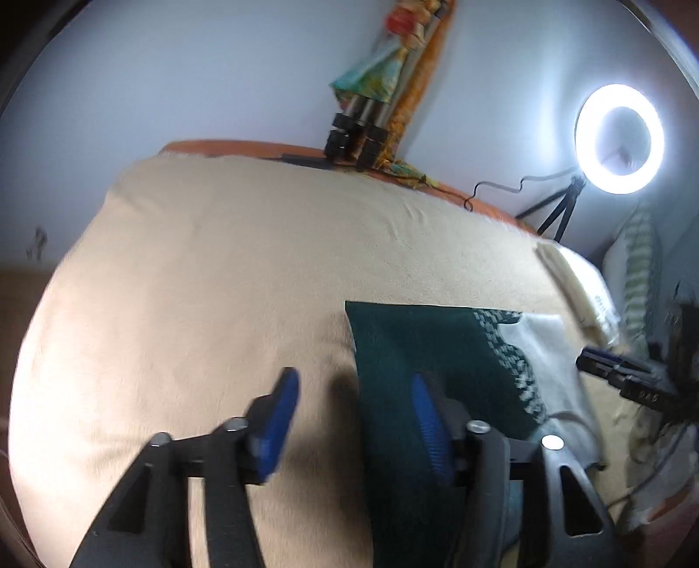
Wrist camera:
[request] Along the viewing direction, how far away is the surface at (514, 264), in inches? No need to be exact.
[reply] I'd estimate 12 inches.
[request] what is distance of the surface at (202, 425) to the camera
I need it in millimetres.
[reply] Looks like 103 millimetres.
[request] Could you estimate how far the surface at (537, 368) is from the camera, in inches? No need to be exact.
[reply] About 8 inches from the camera.
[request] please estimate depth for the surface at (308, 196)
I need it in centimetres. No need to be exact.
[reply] It's about 22 centimetres away.
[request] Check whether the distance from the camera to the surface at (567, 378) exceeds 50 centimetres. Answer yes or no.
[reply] No.
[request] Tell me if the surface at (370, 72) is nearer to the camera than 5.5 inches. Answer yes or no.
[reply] No.
